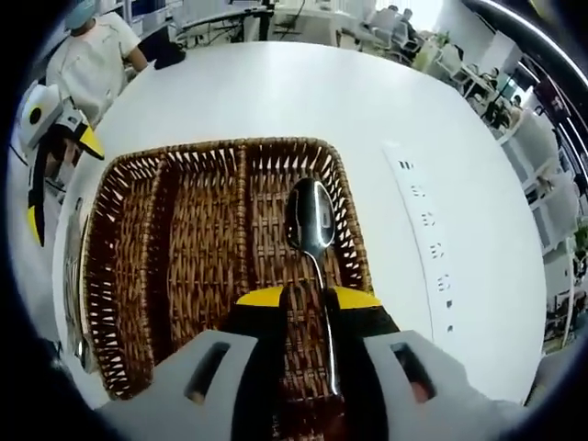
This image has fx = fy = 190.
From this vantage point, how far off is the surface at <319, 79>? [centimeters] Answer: approx. 32.3 centimeters
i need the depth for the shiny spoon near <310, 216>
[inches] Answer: approx. 5.9 inches
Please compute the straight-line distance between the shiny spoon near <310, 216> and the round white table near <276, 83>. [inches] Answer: approx. 11.0 inches
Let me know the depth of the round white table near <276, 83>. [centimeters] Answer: approx. 29.8 centimeters
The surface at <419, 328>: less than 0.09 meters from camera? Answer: no
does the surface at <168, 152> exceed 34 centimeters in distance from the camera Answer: no
